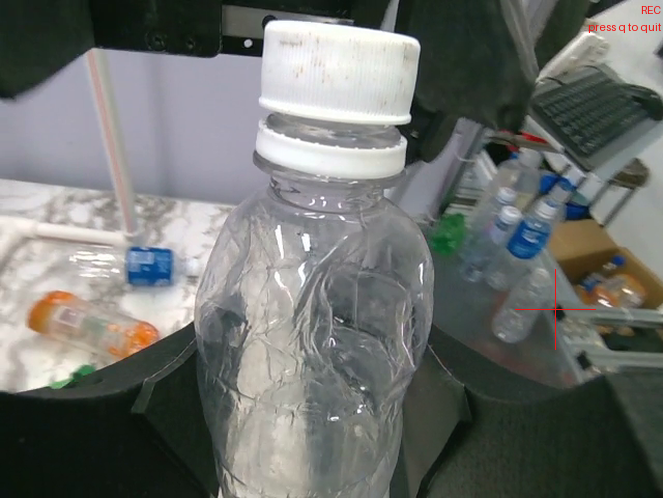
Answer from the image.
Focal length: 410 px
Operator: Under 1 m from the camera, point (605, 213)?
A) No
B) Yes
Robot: A
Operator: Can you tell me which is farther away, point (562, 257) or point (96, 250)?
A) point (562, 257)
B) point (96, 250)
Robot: A
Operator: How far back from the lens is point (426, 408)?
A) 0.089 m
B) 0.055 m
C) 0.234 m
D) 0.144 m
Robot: A
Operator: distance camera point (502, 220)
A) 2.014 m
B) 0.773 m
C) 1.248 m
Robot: B
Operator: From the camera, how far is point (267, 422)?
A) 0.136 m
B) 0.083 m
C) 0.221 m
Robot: B
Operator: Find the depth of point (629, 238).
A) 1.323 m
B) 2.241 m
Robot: B
